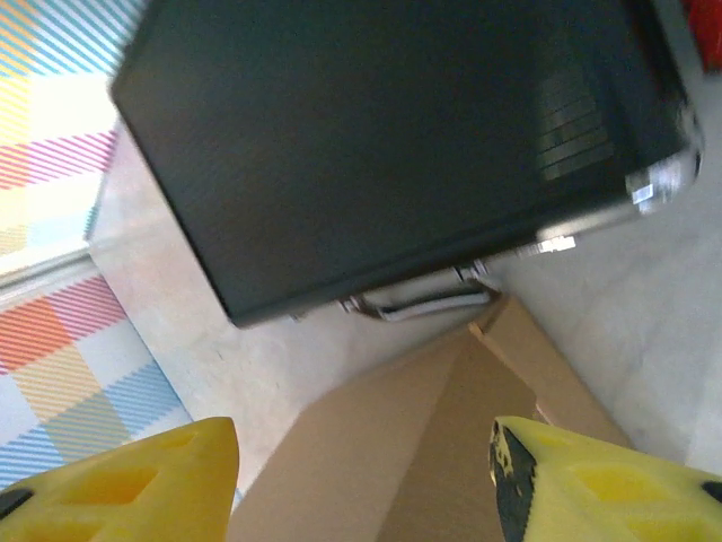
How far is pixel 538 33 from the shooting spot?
0.133 meters

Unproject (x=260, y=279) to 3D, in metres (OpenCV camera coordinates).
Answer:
(-0.062, 0.004, 0.287)

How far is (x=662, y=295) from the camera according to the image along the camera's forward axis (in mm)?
199

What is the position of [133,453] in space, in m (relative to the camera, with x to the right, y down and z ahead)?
(-0.038, 0.031, 0.074)

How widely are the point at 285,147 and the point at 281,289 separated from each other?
0.092 meters

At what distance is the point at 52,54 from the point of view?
0.351 metres

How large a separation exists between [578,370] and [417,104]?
17.0 centimetres

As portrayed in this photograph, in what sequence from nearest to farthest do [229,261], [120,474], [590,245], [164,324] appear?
[120,474]
[590,245]
[229,261]
[164,324]

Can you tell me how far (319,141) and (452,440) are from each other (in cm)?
14.1

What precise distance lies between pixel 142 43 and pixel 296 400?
0.337 meters

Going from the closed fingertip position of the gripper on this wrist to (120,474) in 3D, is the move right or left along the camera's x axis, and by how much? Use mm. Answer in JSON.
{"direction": "left", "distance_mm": 40}

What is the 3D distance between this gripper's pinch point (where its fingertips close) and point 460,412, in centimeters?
9.7

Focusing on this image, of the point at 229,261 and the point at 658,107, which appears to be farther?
the point at 229,261

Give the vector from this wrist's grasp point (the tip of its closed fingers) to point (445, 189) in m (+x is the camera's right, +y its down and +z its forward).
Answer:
(0.034, -0.068, 0.081)

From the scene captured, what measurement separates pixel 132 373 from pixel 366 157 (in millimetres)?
684

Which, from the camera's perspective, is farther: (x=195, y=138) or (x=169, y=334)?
(x=169, y=334)

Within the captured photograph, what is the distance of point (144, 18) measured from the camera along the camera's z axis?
0.252 meters

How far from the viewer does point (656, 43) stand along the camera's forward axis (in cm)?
12.9

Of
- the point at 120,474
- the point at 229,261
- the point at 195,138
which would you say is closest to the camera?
the point at 120,474

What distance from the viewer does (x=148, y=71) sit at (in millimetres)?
271

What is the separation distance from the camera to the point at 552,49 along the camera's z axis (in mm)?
132

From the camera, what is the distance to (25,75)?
1.165 feet

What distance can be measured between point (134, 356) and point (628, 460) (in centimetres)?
79.1

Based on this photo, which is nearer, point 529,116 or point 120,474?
point 120,474

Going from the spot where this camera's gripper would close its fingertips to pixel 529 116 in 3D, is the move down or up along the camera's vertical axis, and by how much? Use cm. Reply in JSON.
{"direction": "up", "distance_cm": 8.6}

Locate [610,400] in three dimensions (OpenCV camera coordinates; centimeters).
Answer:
(13.7, 6.8, 23.5)

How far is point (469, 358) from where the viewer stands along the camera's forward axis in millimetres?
203
